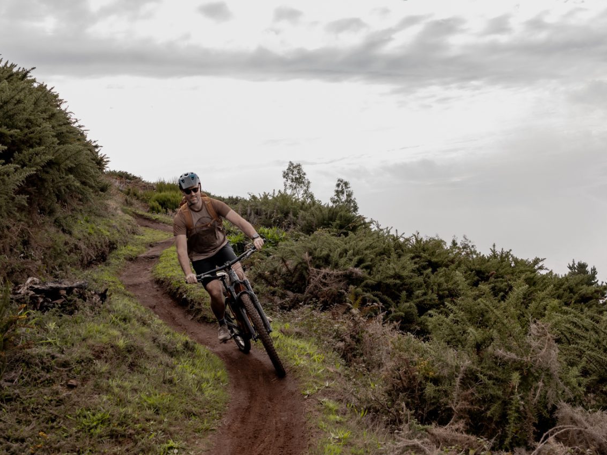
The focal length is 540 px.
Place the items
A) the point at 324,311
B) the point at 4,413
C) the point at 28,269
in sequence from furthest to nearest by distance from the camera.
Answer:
the point at 324,311 → the point at 28,269 → the point at 4,413

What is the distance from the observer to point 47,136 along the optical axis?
416 inches

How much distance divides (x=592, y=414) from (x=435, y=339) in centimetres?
245

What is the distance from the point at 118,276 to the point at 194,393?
21.9ft

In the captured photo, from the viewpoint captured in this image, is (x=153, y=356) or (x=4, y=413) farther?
(x=153, y=356)

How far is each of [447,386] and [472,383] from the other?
289 mm

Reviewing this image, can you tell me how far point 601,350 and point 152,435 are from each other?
6.28 metres

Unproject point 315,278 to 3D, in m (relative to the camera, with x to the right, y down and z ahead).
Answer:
(0.23, 1.13, 12.31)

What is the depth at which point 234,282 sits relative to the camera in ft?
26.9

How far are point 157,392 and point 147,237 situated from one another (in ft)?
36.9

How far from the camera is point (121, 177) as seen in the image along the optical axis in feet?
96.2

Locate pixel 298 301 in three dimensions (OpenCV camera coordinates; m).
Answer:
(-0.14, 1.66, 12.36)

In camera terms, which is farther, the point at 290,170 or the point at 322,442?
the point at 290,170

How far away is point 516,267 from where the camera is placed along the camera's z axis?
14.2 metres

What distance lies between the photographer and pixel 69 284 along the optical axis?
27.9 ft

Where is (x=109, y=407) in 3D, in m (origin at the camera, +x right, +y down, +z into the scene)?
(-2.26, 2.08, 6.29)

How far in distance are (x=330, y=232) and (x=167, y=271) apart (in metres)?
4.94

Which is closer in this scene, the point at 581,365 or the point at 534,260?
the point at 581,365

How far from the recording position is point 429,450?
19.0 feet

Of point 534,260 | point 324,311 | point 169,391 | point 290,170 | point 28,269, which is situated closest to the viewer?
point 169,391

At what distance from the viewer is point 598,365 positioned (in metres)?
7.98

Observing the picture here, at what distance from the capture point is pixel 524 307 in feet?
37.3

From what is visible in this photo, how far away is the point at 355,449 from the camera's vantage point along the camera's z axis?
6.11 meters
